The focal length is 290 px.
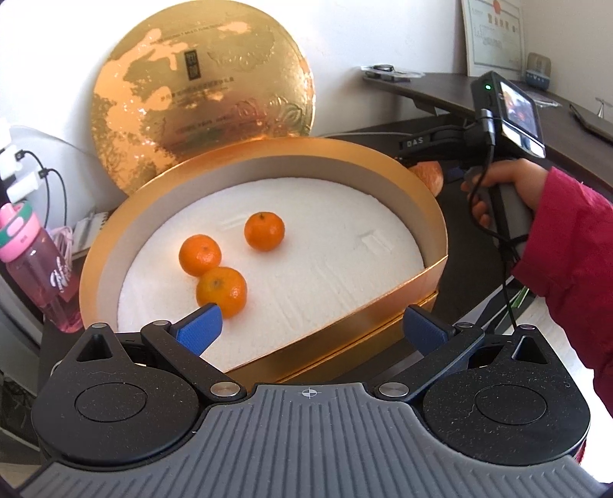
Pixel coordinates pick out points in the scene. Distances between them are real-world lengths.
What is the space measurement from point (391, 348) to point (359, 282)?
0.070 meters

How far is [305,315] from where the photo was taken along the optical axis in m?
0.246

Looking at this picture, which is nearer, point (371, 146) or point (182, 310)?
point (182, 310)

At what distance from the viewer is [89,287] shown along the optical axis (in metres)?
0.209

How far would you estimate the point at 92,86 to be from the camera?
1.025 ft

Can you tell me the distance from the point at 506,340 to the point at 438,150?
228mm

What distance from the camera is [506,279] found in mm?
272

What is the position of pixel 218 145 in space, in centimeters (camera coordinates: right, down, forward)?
(-13.8, -14.2, 39.3)

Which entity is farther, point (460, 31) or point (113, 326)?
point (460, 31)

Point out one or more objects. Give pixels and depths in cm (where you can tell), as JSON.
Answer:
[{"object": "apple", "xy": [429, 176], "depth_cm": 34.1}, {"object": "round gold box", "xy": [345, 326], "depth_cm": 17.3}, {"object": "pink bottle", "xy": [35, 264]}, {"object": "gold lid", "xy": [203, 95], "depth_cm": 35.6}]

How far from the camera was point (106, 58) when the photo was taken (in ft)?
0.976

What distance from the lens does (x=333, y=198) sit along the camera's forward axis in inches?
14.70

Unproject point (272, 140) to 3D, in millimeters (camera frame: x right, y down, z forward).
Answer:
(-56, -145, 391)

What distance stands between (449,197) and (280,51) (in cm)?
33.9

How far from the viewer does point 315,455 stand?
41 mm

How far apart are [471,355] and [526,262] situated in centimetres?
15.9

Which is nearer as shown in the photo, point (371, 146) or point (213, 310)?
point (213, 310)

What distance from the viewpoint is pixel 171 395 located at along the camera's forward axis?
0.054 m
